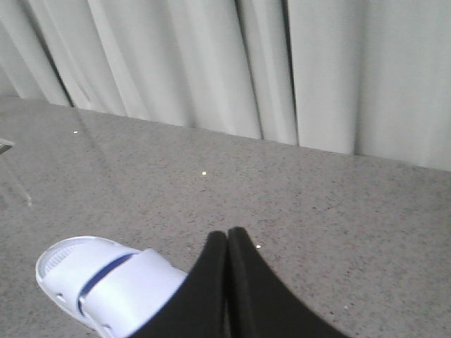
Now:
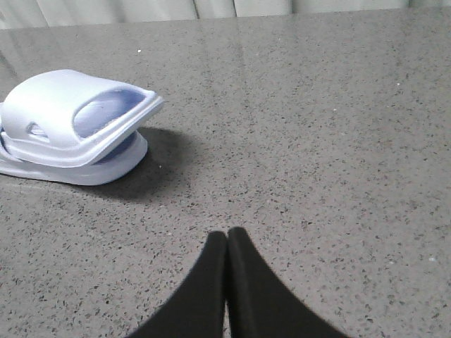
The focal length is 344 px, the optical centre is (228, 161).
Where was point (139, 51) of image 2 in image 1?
[204, 173]
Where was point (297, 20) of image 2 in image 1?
[358, 166]
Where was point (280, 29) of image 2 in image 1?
[339, 175]
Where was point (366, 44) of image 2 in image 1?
[427, 225]
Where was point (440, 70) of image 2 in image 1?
out of view
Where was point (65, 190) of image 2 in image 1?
out of view
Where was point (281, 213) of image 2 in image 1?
out of view
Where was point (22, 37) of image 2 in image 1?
[104, 126]
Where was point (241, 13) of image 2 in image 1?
[303, 141]
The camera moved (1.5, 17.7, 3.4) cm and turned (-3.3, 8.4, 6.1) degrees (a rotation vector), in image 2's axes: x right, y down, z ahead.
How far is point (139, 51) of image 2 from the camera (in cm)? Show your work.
Match in image 1: (204, 173)
Lens distortion: small
Corrected for the turn = (204, 173) rotated by (3.3, -8.4, -6.1) degrees = (153, 158)
Disparity in y = 158 - 51 = 107 px
Pixels from centre = 158 - 161 = -3 px
Depth = (focal length * move down - pixels from centre * move ahead) / disparity = (344 * 17.7 - (-3) * 3.4) / 107 = (6088.8 - (-10.2)) / 107 = 6099 / 107 = 57.0 cm
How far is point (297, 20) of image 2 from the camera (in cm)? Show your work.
Match in image 1: (358, 166)
Lens distortion: small
Corrected for the turn = (358, 166) rotated by (3.3, -8.4, -6.1) degrees = (302, 136)
Disparity in y = 136 - 20 = 116 px
Pixels from centre = 136 - 161 = -25 px
Depth = (focal length * move down - pixels from centre * move ahead) / disparity = (344 * 17.7 - (-25) * 3.4) / 116 = (6088.8 - (-85)) / 116 = 6173.8 / 116 = 53.2 cm
